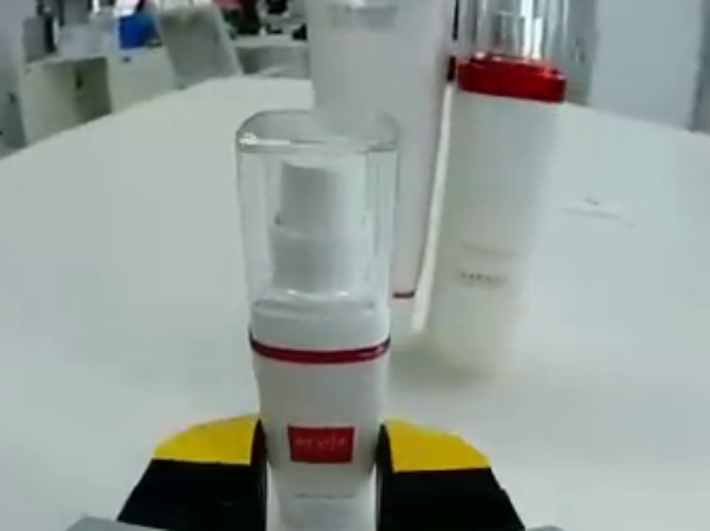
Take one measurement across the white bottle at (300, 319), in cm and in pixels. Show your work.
Physical size: about 2.6 cm
Edges: (251, 319), (387, 319)
Size in pixels = 387 - 251 = 136 px
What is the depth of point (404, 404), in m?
0.168
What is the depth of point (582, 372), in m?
0.173
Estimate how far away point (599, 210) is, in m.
0.332
